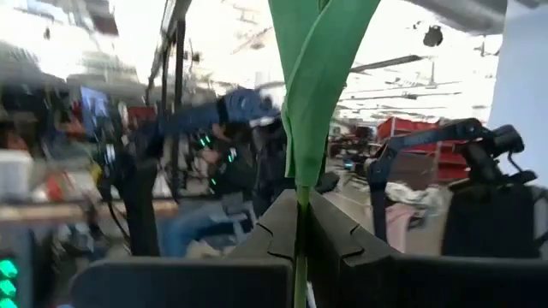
| more distant of the point at (279, 138) / the point at (386, 212) | The point at (386, 212). |
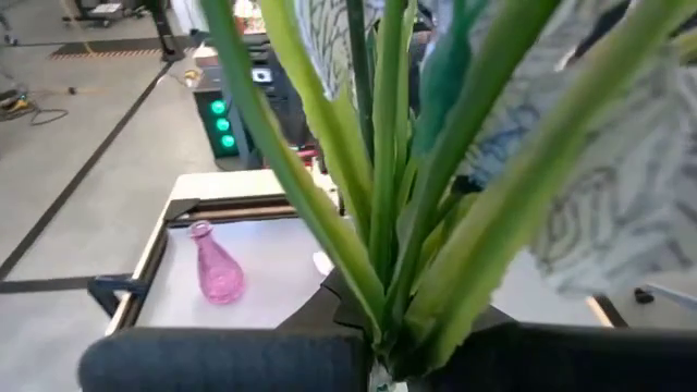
| more distant of the point at (23, 182) / the point at (181, 32) | The point at (181, 32). |
